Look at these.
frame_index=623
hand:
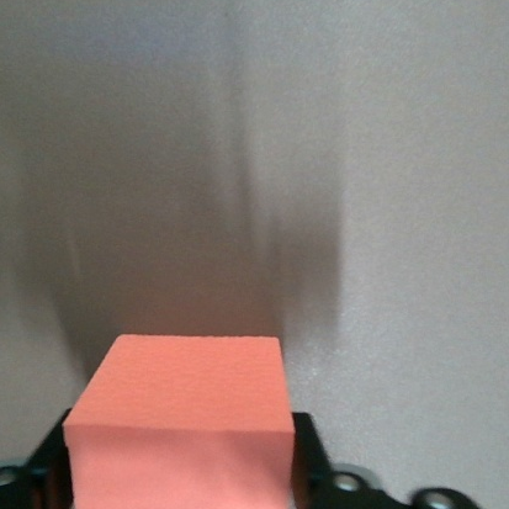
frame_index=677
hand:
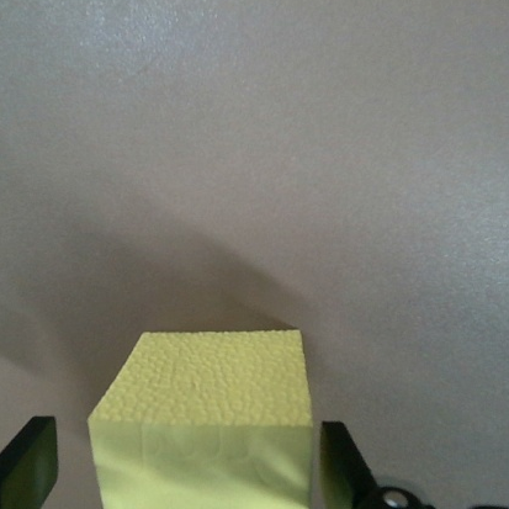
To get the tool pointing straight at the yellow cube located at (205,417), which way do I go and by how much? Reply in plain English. In the plane normal to the approach direction, the tool must move to align with the yellow cube located at (205,417) by 0.7 cm to the right and 2.5 cm up.
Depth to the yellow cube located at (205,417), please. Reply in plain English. Along the camera's viewing axis, the yellow cube located at (205,417) is 12.9 cm out.
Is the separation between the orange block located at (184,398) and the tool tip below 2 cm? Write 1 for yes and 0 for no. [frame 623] 0
